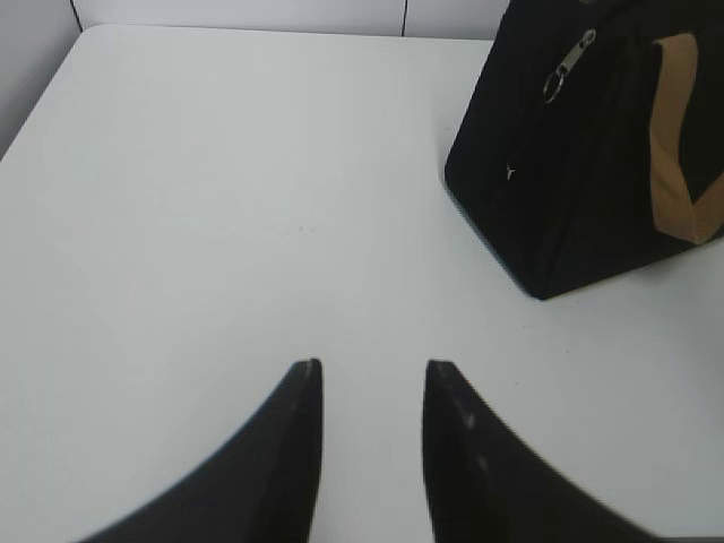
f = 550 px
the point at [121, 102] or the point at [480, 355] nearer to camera the point at [480, 355]
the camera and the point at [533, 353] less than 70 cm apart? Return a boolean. true
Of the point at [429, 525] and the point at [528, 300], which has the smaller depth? the point at [429, 525]
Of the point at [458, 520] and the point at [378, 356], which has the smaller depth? the point at [458, 520]
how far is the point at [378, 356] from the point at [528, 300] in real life 12.6 cm
